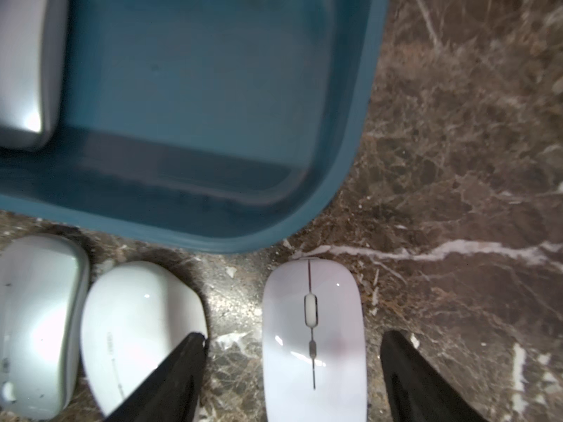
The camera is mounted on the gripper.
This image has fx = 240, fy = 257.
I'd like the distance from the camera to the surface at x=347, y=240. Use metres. About 0.146 metres.
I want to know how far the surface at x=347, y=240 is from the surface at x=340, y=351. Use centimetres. Around 5.8 centimetres.
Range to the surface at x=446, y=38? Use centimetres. Roughly 13.5 centimetres from the viewpoint.
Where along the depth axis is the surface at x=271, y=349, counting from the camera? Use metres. The camera is 0.130 metres from the surface at x=271, y=349.
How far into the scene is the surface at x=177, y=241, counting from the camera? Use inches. The surface at x=177, y=241 sits about 3.4 inches away.
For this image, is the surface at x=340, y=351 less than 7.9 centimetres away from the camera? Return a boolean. false
